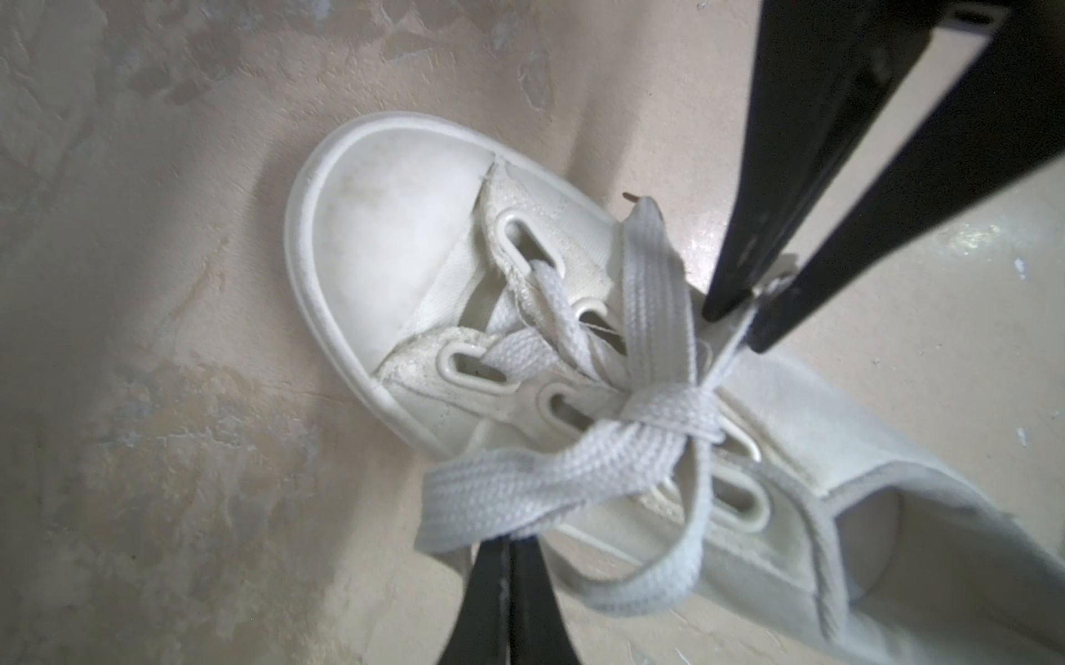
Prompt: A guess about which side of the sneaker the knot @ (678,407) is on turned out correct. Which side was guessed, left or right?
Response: Right.

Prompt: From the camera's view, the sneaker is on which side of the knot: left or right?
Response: Left.

